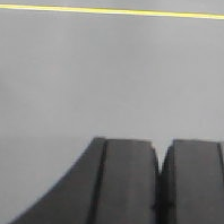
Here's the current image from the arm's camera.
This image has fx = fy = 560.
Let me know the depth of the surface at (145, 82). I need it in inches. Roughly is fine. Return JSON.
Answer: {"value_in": 86}
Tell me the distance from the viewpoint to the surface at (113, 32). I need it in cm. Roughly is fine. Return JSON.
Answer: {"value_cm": 261}
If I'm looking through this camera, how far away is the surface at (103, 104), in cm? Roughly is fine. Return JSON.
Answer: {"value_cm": 202}
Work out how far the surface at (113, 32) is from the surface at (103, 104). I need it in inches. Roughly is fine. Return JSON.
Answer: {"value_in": 27}
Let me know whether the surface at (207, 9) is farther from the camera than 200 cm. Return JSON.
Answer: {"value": true}
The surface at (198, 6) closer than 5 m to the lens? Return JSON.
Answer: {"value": true}
